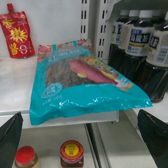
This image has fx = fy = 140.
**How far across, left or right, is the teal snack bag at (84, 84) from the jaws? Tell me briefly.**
It's 2.5 cm to the right.

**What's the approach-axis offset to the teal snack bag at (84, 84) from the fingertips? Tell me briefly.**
About 15.2 cm along the axis.

